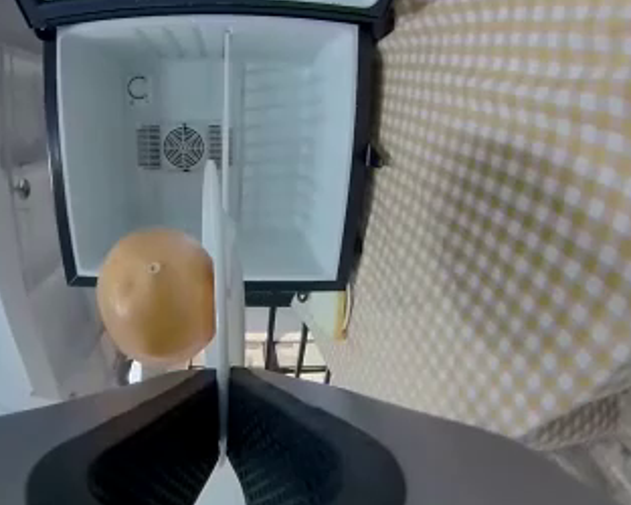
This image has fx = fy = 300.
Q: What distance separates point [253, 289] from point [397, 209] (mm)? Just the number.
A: 246
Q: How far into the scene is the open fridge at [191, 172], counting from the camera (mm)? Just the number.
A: 575
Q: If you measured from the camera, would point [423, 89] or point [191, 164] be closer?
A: point [423, 89]
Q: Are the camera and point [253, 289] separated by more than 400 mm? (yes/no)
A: yes
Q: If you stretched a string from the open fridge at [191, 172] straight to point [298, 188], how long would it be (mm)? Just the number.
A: 229
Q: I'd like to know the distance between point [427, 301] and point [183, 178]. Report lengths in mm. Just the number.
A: 500
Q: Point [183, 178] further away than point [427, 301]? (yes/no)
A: yes
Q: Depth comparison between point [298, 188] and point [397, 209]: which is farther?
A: point [298, 188]
